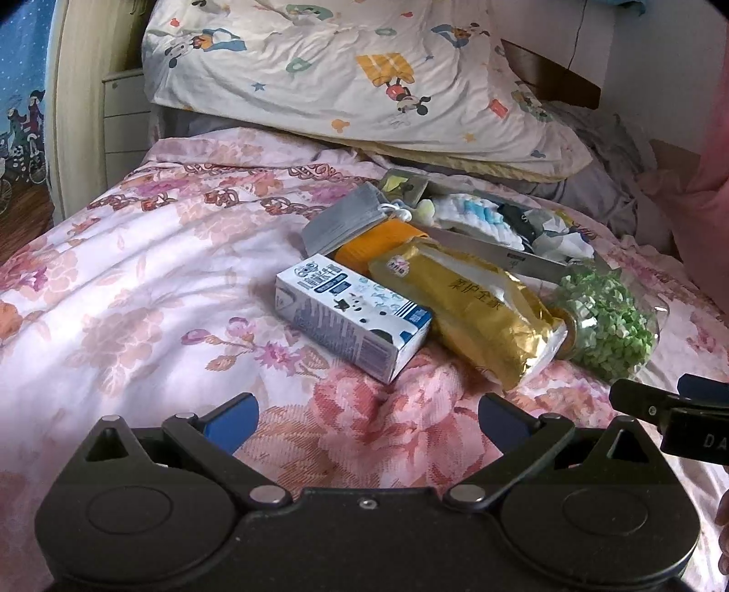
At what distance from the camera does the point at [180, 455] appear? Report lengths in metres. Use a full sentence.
The point at [180, 455] is at a depth of 0.074 metres.
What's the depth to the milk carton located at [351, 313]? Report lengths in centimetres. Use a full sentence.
The milk carton located at [351, 313] lies at roughly 23.7 centimetres from the camera.
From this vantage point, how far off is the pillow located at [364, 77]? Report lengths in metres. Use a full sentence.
The z-distance from the camera to the pillow located at [364, 77] is 0.562 metres.
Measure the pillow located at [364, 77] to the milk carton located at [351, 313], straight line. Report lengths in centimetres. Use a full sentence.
The real-world distance between the pillow located at [364, 77] and the milk carton located at [351, 313] is approximately 57.4 centimetres.
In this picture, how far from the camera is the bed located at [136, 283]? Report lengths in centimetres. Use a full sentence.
The bed located at [136, 283] sits 24.7 centimetres from the camera.
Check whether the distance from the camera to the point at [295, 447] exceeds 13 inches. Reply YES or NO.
NO.
